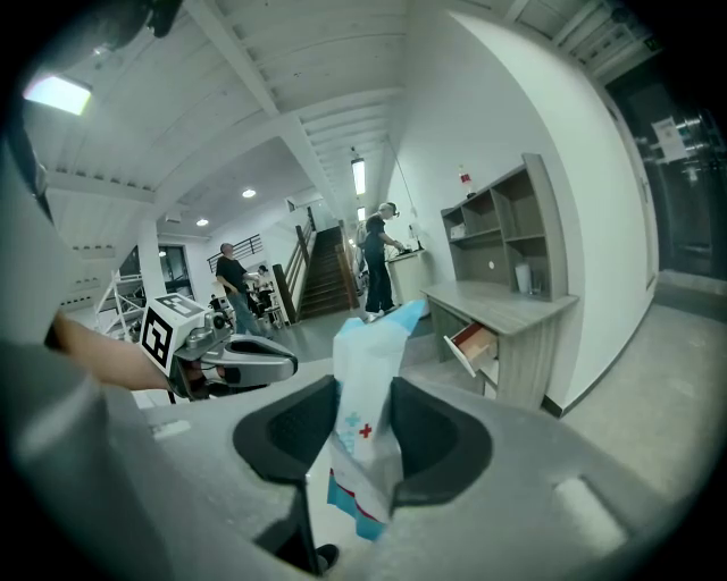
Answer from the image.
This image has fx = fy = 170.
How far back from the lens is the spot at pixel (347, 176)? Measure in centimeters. 306.3 cm
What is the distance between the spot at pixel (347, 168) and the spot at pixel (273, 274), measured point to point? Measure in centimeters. 255.2 cm
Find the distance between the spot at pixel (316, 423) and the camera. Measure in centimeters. 7.2 cm
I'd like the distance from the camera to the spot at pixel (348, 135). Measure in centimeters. 197.1 cm
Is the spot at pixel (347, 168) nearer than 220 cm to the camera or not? No
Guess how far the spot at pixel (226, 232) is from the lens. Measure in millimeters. 3872 mm
